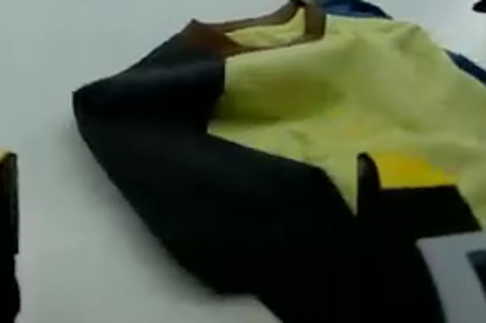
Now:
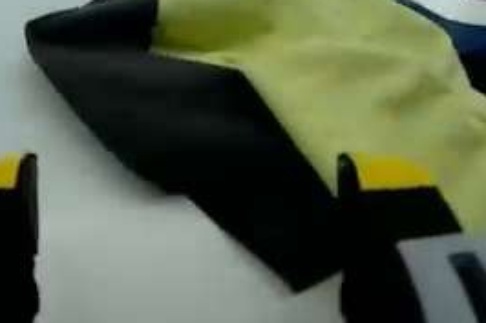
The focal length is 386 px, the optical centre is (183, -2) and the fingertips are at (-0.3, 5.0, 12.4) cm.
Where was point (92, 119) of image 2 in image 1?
[145, 209]
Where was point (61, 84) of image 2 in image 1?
[112, 169]
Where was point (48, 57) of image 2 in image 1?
[99, 136]
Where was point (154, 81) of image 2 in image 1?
[214, 167]
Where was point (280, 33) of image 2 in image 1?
[345, 104]
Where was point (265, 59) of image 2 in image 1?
[331, 135]
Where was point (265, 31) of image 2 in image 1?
[331, 103]
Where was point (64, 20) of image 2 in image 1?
[118, 93]
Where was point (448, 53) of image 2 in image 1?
out of view
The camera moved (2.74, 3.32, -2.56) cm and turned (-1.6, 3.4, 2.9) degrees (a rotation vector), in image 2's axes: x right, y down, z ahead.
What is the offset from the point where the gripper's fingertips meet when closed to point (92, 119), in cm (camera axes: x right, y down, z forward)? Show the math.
Same point in image 1: (145, 209)
Lens distortion: too large to triangulate
Estimated depth: about 17.6 cm
Right of the camera: about -4.4 cm
Down from the camera: about 5.8 cm
From the fingertips = (right, down, depth) - fingertips = (-4.4, 5.8, 17.6) - (-0.3, 5.0, 12.4) = (-4.1, 0.8, 5.2) cm
Would the fingertips close on that exact spot? no
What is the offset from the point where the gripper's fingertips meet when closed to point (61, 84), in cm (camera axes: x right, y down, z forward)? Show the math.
Same point in image 1: (112, 169)
Lens distortion: too large to triangulate
Estimated depth: about 19.1 cm
Right of the camera: about -6.4 cm
Down from the camera: about 4.5 cm
From the fingertips = (right, down, depth) - fingertips = (-6.4, 4.5, 19.1) - (-0.3, 5.0, 12.4) = (-6.1, -0.5, 6.7) cm
Would the fingertips close on that exact spot? no
